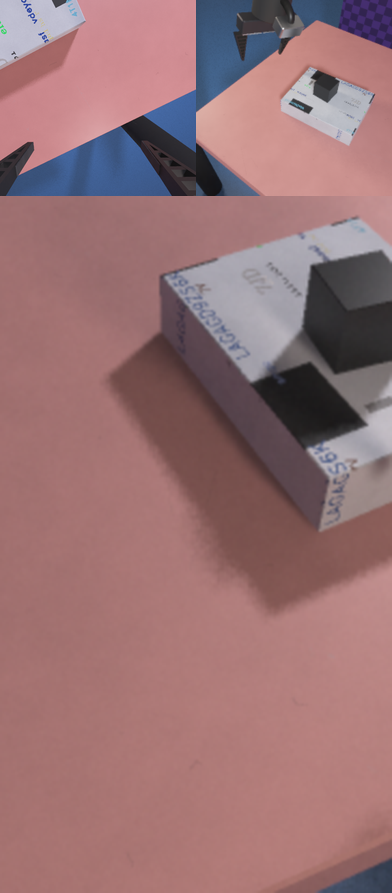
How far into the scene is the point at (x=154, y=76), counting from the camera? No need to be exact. around 21 cm
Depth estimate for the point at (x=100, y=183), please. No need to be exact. around 131 cm
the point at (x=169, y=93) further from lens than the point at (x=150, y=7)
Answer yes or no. yes
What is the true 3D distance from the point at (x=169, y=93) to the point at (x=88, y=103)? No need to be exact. around 13 cm
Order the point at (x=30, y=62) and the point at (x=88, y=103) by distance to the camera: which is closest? the point at (x=30, y=62)
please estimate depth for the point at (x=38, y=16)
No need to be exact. around 12 cm
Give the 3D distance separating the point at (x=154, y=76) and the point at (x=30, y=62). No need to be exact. around 17 cm
